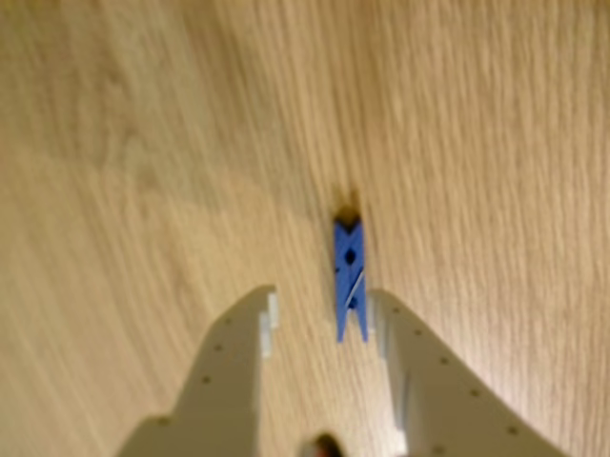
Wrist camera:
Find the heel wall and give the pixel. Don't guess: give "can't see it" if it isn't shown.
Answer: can't see it
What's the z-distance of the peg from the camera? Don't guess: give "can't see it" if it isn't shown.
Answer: It's 15.2 cm away.
